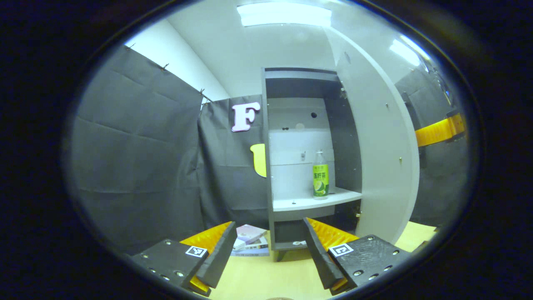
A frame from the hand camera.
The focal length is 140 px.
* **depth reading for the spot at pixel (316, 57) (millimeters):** 1844
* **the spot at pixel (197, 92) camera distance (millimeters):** 1221
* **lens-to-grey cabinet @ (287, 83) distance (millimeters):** 580
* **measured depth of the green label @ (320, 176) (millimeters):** 471
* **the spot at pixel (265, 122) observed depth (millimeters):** 449
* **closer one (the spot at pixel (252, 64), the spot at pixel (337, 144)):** spot at pixel (337, 144)
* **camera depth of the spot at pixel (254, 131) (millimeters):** 1196
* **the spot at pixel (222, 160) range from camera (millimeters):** 1099
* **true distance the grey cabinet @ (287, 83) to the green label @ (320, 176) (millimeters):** 516
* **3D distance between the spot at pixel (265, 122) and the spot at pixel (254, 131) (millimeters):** 758
